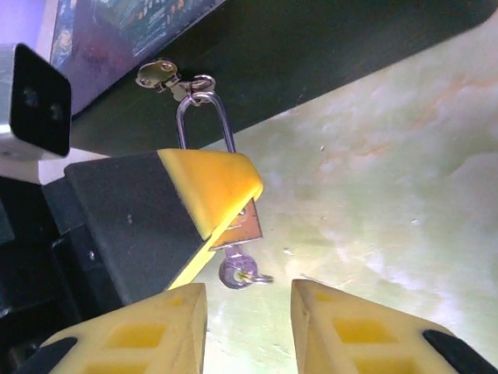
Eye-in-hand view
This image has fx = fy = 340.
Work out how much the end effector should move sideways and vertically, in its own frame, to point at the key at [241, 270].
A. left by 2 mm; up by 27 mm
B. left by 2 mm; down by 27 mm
B. left by 2 mm; down by 27 mm
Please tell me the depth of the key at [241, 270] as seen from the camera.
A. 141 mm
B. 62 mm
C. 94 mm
A. 141 mm
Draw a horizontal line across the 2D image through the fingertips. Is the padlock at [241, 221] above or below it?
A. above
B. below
A. above
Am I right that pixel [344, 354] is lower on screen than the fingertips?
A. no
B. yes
B. yes
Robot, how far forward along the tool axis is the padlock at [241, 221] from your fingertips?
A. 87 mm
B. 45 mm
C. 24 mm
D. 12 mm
B. 45 mm
